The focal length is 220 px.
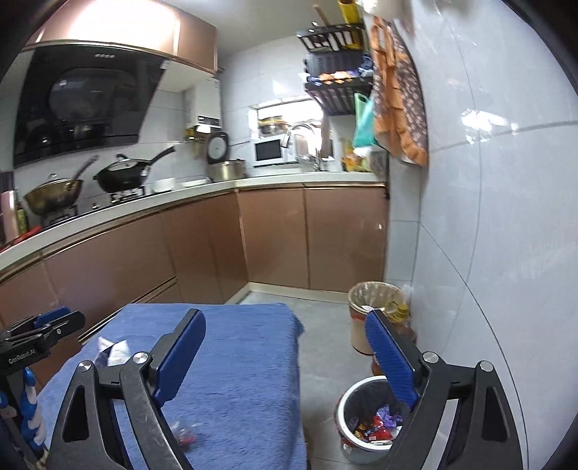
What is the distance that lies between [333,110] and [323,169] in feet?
1.557

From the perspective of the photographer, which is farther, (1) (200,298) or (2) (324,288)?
(2) (324,288)

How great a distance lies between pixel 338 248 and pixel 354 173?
1.434 ft

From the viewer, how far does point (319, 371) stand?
2.921 ft

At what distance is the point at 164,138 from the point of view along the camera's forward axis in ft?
4.371

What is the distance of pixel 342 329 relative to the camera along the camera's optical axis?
3.739 feet

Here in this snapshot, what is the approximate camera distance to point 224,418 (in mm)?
286

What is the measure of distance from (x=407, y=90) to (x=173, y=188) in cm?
141.2

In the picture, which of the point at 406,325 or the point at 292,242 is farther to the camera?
the point at 292,242

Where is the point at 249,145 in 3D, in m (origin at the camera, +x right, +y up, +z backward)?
(-0.320, 0.936, -1.794)

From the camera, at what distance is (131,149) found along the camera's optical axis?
1.095 m

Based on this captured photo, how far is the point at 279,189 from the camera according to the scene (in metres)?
1.259

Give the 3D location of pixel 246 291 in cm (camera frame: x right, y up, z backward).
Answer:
(-27.8, -28.9, -156.3)

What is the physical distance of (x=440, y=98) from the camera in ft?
1.279

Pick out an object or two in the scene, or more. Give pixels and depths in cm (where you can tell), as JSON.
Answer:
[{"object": "wrapper", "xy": [184, 436]}, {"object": "small metal bin", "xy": [367, 416], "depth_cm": 53.2}, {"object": "taller lined waste basket", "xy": [371, 304]}, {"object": "tiled wall", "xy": [488, 253]}]

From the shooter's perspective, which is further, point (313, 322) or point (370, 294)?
point (313, 322)

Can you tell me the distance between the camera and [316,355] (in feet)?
3.218

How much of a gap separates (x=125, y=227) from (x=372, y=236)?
1.184 m
